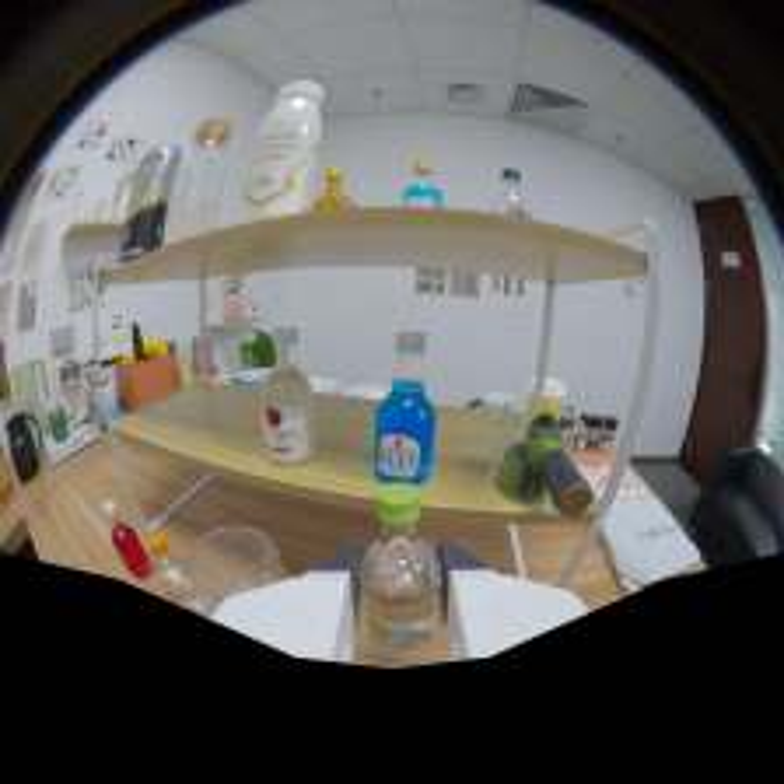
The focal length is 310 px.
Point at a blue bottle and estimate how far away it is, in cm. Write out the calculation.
Position in the image: (407, 418)
Edge pixels: (379, 409), (432, 409)
Size in the image = 432 - 379 = 53 px
True size ≈ 3.2 cm
Distance from the camera = focal length · true size / size in the image = 310 · 3.2 / 53 = 18.7 cm
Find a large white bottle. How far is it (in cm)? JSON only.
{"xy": [288, 145], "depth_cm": 14.4}
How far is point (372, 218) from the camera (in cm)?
13.8
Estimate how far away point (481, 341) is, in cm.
189.9
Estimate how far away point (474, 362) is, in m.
1.945
